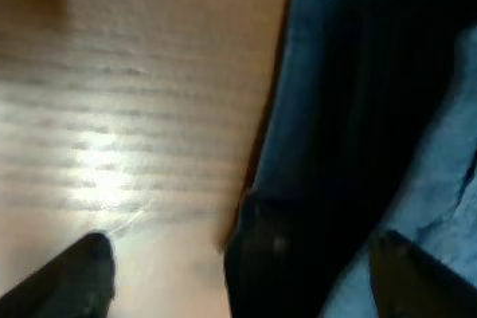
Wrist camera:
Based on this wrist cam shot, is the cloth at (476, 15) left of where the TCP is now? True or false?
Answer:
false
How far is the cloth at (476, 15) from me, looking through this camera?
Answer:
Roughly 0.164 meters from the viewpoint.
